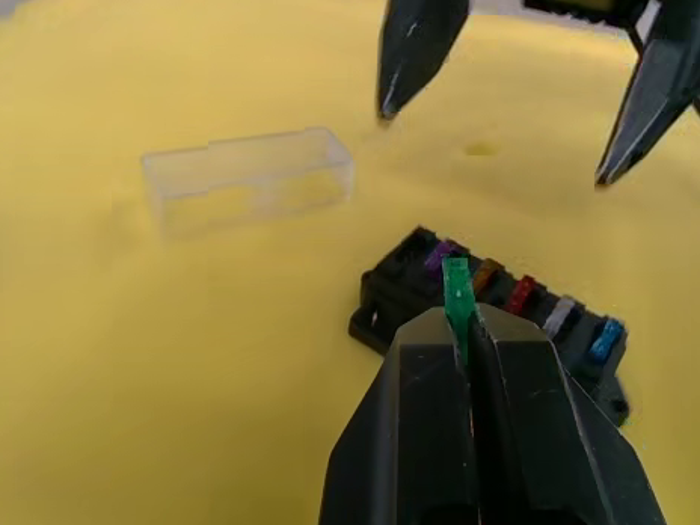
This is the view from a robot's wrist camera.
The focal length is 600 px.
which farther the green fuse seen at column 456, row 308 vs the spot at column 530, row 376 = the green fuse seen at column 456, row 308
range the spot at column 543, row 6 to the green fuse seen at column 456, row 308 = 0.135m
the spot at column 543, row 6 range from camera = 0.185m
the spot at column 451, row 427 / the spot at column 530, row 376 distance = 0.013m
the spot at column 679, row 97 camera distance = 0.127m
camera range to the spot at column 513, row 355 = 0.072m
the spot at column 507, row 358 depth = 0.072m
